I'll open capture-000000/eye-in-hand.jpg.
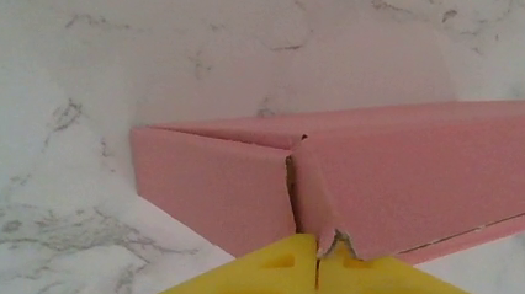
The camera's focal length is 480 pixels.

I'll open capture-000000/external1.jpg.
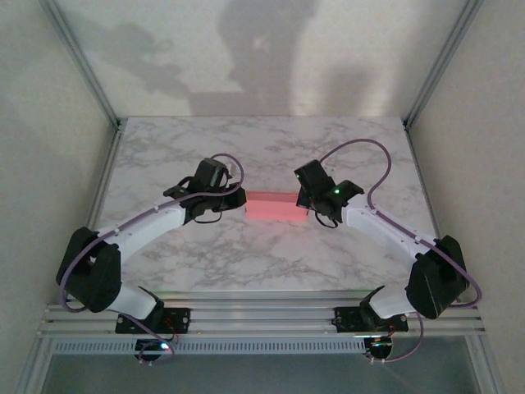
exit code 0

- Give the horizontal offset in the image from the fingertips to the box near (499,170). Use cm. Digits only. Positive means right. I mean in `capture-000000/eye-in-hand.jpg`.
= 4.6
